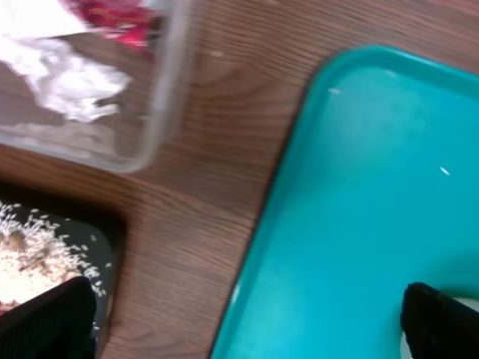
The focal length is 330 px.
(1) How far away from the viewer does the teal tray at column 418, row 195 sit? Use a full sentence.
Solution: The distance from the camera to the teal tray is 0.280 meters.
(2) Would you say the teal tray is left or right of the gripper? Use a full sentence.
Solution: Relative to the gripper, the teal tray is on the right.
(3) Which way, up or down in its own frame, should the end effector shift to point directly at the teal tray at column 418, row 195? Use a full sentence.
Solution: To aim directly at the teal tray at column 418, row 195, the end effector must shift, in its own frame, down.
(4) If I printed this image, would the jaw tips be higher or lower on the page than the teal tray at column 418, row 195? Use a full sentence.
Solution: In the image, the jaw tips appear lower than the teal tray at column 418, row 195.
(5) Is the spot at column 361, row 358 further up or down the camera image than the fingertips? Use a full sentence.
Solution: The spot at column 361, row 358 is further down in the camera image.
